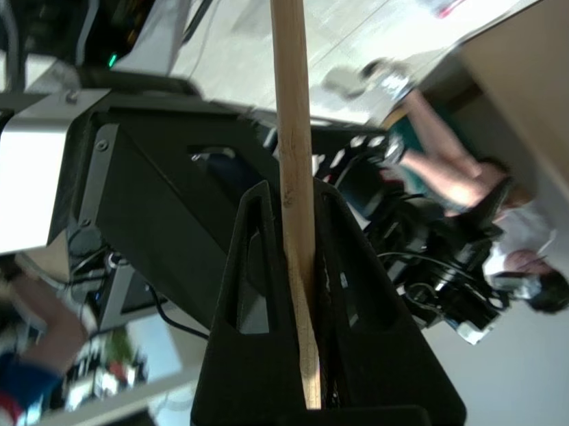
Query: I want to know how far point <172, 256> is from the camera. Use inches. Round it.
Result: Depth: 14 in.
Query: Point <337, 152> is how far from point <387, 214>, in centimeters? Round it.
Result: 10 cm
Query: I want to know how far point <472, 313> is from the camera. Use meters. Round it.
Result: It's 0.53 m away.
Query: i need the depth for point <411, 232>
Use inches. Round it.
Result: Estimated at 22 in.
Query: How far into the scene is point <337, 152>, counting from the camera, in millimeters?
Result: 598 mm from the camera.
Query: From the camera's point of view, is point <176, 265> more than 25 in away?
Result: no
